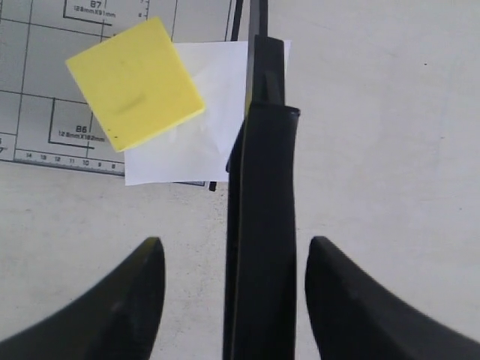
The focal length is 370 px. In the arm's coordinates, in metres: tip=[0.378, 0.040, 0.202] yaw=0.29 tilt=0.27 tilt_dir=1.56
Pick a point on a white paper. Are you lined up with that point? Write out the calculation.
White paper: at (203, 143)
Spot straight below the gripper: (236, 262)
Error right in the image: about -0.010 m
Error up in the image: about 0.031 m
Image right, in the arm's axes = (cos(yaw), sin(yaw)) = (cos(0.29), sin(0.29)) = (0.958, 0.286)
Image up, in the arm's axes = (-sin(yaw), cos(yaw)) = (-0.286, 0.958)
Move = error right * image right + error up * image up = -0.010 * (0.958, 0.286) + 0.031 * (-0.286, 0.958) = (-0.018, 0.027) m
Target = tip + move = (0.378, 0.040) + (-0.018, 0.027) = (0.360, 0.067) m
Length of the move = sqrt((-0.018)^2 + 0.027^2) = 0.032 m
Lined up (within 0.02 m)? 0.032 >= 0.02, so no
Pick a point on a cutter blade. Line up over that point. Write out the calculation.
Cutter blade: at (262, 226)
Spot straight below the gripper: (236, 262)
Error right in the image: about 0.006 m
Error up in the image: about 0.015 m
Image right, in the arm's axes = (cos(yaw), sin(yaw)) = (cos(0.29), sin(0.29)) = (0.958, 0.286)
Image up, in the arm's axes = (-sin(yaw), cos(yaw)) = (-0.286, 0.958)
Move = error right * image right + error up * image up = 0.006 * (0.958, 0.286) + 0.015 * (-0.286, 0.958) = (0.001, 0.016) m
Target = tip + move = (0.378, 0.040) + (0.001, 0.016) = (0.379, 0.056) m
Length of the move = sqrt(0.001^2 + 0.016^2) = 0.016 m
Lined up before moving (within 0.02 m)? 0.016 < 0.02, so yes
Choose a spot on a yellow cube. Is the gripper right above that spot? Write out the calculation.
Yellow cube: at (136, 83)
Spot straight below the gripper: (236, 262)
Error right in the image: about -0.051 m
Error up in the image: about 0.068 m
Image right, in the arm's axes = (cos(yaw), sin(yaw)) = (cos(0.29), sin(0.29)) = (0.958, 0.286)
Image up, in the arm's axes = (-sin(yaw), cos(yaw)) = (-0.286, 0.958)
Move = error right * image right + error up * image up = -0.051 * (0.958, 0.286) + 0.068 * (-0.286, 0.958) = (-0.068, 0.051) m
Target = tip + move = (0.378, 0.040) + (-0.068, 0.051) = (0.310, 0.091) m
Length of the move = sqrt((-0.068)^2 + 0.051^2) = 0.085 m
Lined up (within 0.02 m)? 0.085 >= 0.02, so no
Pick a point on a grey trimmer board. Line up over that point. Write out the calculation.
Grey trimmer board: at (45, 90)
Spot straight below the gripper: (236, 262)
Error right in the image: about -0.126 m
Error up in the image: about 0.068 m
Image right, in the arm's axes = (cos(yaw), sin(yaw)) = (cos(0.29), sin(0.29)) = (0.958, 0.286)
Image up, in the arm's axes = (-sin(yaw), cos(yaw)) = (-0.286, 0.958)
Move = error right * image right + error up * image up = -0.126 * (0.958, 0.286) + 0.068 * (-0.286, 0.958) = (-0.140, 0.029) m
Target = tip + move = (0.378, 0.040) + (-0.140, 0.029) = (0.238, 0.069) m
Length of the move = sqrt((-0.140)^2 + 0.029^2) = 0.143 m
Lined up before moving (within 0.02 m)? 0.143 >= 0.02, so no
